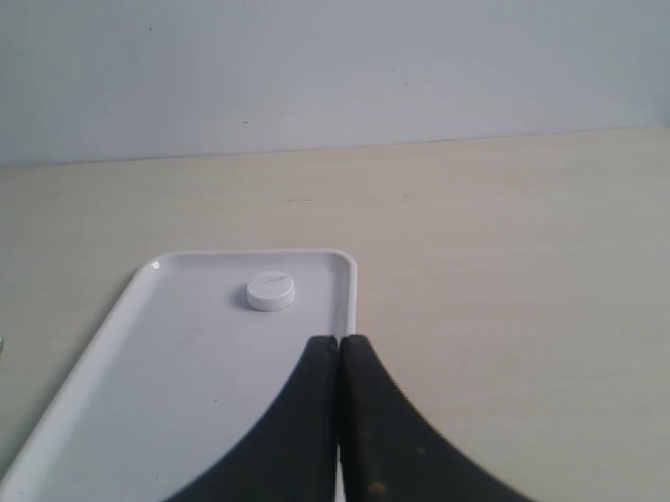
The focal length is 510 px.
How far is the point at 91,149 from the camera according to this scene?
70.5 centimetres

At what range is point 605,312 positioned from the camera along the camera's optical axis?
0.397 meters

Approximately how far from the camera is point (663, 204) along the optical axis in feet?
1.729

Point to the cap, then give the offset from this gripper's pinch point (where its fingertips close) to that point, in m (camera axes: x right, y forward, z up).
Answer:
(270,290), offset (-0.053, 0.301, -0.015)

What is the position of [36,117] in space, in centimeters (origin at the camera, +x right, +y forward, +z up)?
(-38.7, 67.8, 14.7)

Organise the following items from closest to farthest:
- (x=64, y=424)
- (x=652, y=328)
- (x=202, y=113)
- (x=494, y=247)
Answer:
(x=64, y=424)
(x=652, y=328)
(x=494, y=247)
(x=202, y=113)

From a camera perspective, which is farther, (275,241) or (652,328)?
(275,241)

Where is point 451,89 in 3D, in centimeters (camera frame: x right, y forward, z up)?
(14.9, 65.2, 17.8)

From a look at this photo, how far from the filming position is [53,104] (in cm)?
66.7

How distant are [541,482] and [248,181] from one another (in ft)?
1.495

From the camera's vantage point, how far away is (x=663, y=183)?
56.4 cm

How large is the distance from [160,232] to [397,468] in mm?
509

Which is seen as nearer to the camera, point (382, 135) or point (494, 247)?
point (494, 247)

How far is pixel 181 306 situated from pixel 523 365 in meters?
0.268

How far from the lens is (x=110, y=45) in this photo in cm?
62.1

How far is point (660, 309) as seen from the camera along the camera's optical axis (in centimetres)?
39.5

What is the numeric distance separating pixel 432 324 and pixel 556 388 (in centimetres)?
9.4

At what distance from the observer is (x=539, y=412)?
1.061 ft
